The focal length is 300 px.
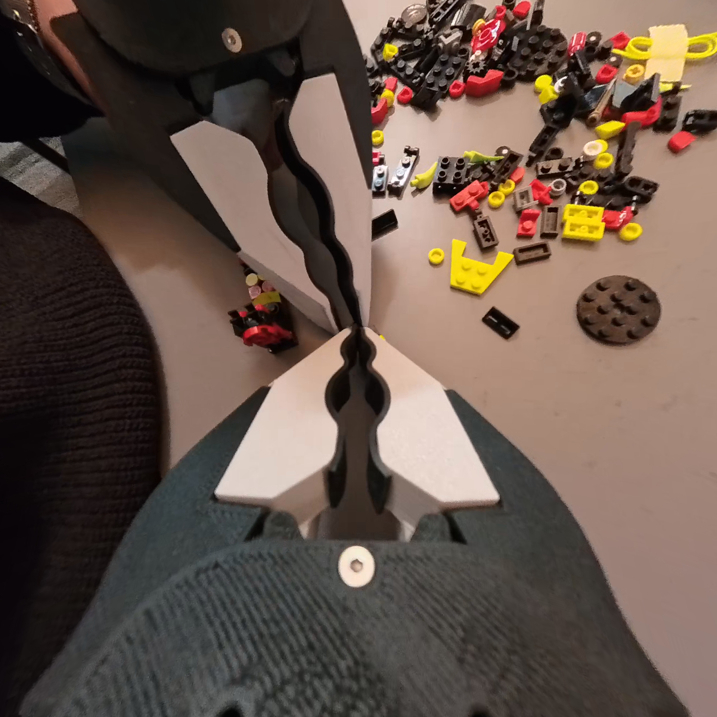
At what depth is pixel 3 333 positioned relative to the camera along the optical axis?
0.15m

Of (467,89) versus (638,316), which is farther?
(467,89)

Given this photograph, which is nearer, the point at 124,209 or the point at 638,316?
the point at 638,316

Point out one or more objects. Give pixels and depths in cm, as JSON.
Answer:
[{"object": "yellow wedge plate", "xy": [475, 271], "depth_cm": 15.4}, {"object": "grey table", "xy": [543, 427], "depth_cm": 13.9}, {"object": "small black tile", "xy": [500, 322], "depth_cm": 15.0}, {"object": "black round plate", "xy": [617, 309], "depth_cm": 13.9}]

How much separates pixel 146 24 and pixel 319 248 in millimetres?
107

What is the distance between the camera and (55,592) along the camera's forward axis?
136mm

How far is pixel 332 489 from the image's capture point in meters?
0.07

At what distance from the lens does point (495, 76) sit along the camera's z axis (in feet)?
0.55

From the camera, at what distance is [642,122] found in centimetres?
14.8

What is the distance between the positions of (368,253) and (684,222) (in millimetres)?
149

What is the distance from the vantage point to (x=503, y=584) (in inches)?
1.89

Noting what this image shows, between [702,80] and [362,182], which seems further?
[702,80]

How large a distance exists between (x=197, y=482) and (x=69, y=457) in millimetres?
140

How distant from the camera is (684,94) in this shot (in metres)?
0.15

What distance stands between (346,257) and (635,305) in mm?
132

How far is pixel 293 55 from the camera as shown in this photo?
109mm

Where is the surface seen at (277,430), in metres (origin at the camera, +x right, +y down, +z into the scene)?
(-0.021, 0.019, 0.080)

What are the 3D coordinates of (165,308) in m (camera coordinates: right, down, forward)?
(-0.124, -0.032, 0.194)
